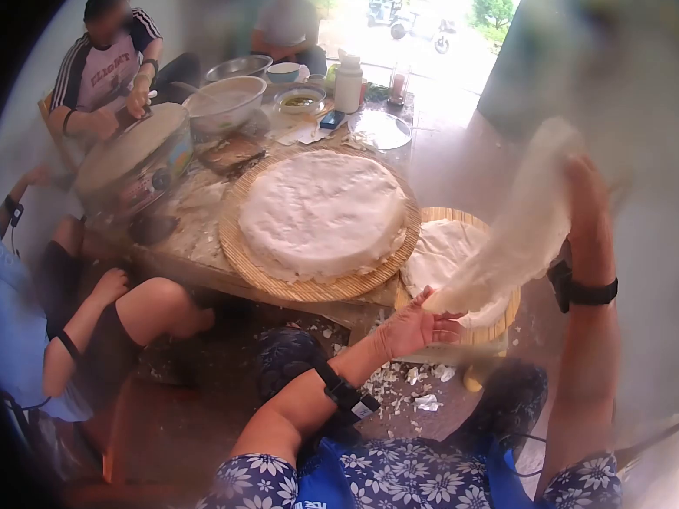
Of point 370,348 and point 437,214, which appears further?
point 437,214

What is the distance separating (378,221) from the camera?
0.511 m

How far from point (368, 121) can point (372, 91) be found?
0.204m

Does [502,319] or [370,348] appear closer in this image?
[370,348]

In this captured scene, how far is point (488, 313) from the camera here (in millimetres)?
622

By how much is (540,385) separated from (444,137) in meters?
1.675

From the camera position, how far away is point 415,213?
0.556 meters

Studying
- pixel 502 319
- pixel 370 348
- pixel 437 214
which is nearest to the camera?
pixel 370 348

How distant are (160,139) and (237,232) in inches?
12.17

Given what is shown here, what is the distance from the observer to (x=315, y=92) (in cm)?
80.0

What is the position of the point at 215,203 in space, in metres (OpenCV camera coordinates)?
(-0.292, -0.114, 0.560)

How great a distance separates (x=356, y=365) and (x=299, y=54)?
1689 millimetres

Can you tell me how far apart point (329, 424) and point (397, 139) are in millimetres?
765

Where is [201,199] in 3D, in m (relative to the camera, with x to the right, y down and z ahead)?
(-0.331, -0.127, 0.561)

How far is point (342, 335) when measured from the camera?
2.875 ft

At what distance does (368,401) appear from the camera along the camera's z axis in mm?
348

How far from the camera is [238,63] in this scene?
0.845 meters

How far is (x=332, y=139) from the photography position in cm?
70.2

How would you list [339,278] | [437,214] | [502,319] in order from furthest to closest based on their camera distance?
[437,214], [502,319], [339,278]

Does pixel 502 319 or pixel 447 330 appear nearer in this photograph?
pixel 447 330

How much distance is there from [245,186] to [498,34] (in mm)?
10763

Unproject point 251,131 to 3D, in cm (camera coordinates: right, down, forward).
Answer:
(-27.4, -36.1, 70.5)

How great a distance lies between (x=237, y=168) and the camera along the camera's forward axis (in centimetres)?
63.0
